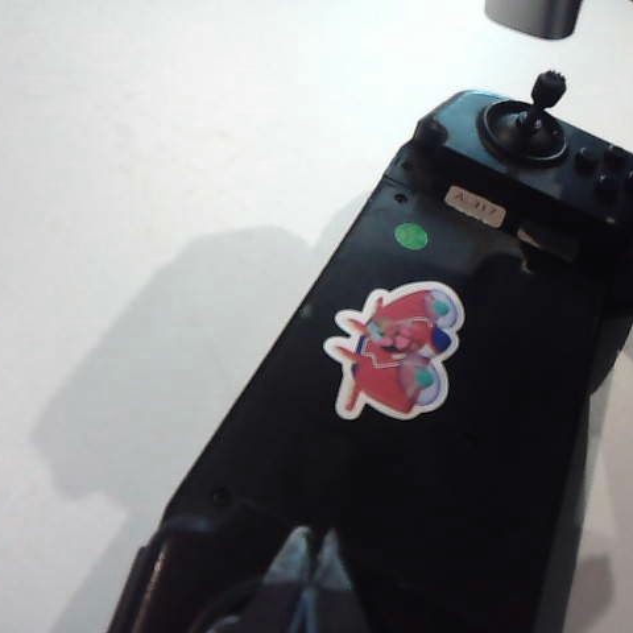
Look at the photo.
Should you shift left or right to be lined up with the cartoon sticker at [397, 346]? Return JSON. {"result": "right"}
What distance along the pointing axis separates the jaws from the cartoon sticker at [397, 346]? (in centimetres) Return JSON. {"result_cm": 6.9}
